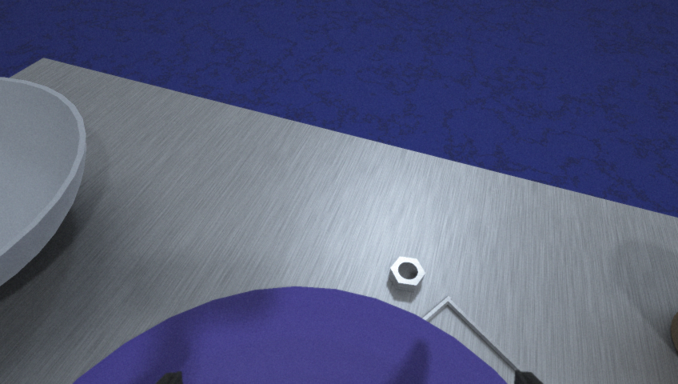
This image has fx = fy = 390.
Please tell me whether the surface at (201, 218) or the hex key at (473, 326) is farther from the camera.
The surface at (201, 218)
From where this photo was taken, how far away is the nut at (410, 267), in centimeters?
21 cm
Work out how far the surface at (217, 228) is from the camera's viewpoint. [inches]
9 in
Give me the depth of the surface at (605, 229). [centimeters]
24 cm
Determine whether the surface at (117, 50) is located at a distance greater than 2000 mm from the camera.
No
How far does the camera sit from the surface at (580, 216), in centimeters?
25 cm
